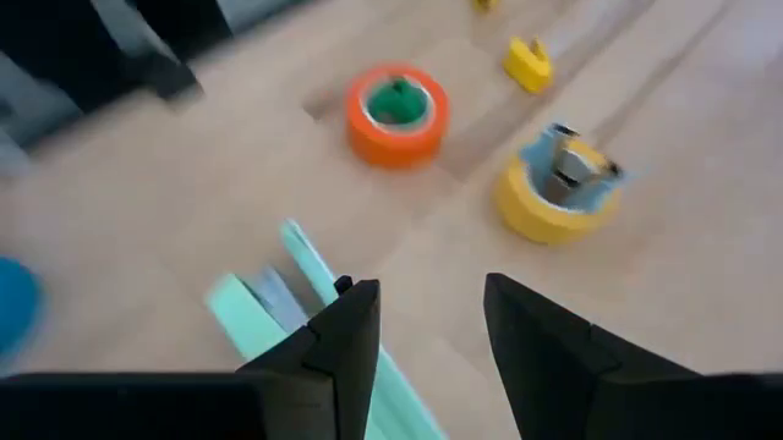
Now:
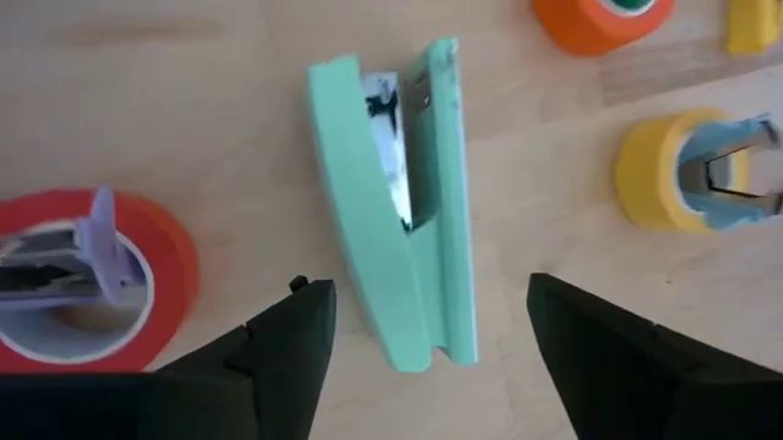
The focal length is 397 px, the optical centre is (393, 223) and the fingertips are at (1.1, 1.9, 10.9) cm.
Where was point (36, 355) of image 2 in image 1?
out of view
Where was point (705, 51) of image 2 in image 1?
[515, 101]
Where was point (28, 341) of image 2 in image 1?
out of view
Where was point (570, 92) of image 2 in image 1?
[429, 190]
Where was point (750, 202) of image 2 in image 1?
[598, 178]
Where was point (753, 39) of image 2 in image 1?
[535, 75]
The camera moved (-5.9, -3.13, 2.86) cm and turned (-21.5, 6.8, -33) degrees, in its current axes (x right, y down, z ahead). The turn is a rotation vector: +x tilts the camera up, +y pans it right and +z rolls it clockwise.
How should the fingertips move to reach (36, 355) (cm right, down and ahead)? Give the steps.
Same point in image 1: out of view, so can't triangulate
Estimated depth ~ 10.2 cm
Right of the camera = (x - centre x) * depth / focal length = (36 - 393) * 10.2 / 397 = -9.2 cm
Down from the camera = (y - centre y) * depth / focal length = (355 - 223) * 10.2 / 397 = 3.4 cm
From the fingertips = (right, down, depth) - fingertips = (-9.2, 3.4, 10.2) - (1.1, 1.9, 10.9) = (-10.3, 1.5, -0.7) cm
Would the fingertips close on that exact spot? no
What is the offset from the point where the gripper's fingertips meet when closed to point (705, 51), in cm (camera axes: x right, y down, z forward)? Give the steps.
Same point in image 1: (515, 101)
Lens distortion: small
With the camera's turn undone = (515, 101) rotated by (21.5, -6.8, 33) degrees = (579, 19)
Parallax in x = 579 - 705 = -126 px
Pixels from centre = 579 - 393 = 186 px
Depth = (focal length * move right - pixels from centre * move ahead) / parallax = (397 * (-5.9) - 186 * 2.86) / (-126) = (-2342.3 - 531.96) / (-126) = -2874.26 / (-126) = 22.8 cm
Right of the camera ~ 18.2 cm
Down from the camera ~ -10.0 cm
From the fingertips = (right, down, depth) - fingertips = (18.2, -10.0, 22.8) - (1.1, 1.9, 10.9) = (17.1, -11.9, 11.9) cm
Would the fingertips close on that exact spot? no
